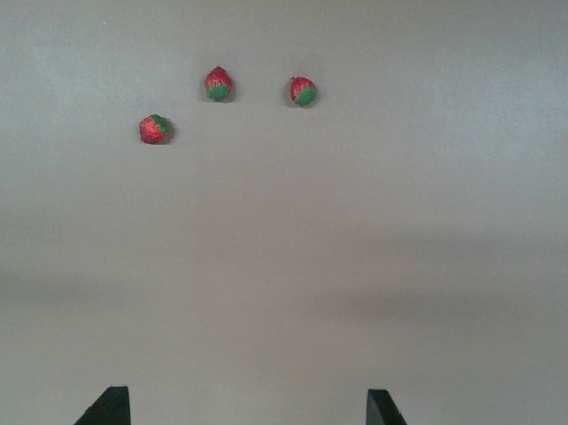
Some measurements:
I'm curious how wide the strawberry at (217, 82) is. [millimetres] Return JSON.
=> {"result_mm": 32}
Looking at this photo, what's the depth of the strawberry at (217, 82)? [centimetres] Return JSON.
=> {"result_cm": 46.9}
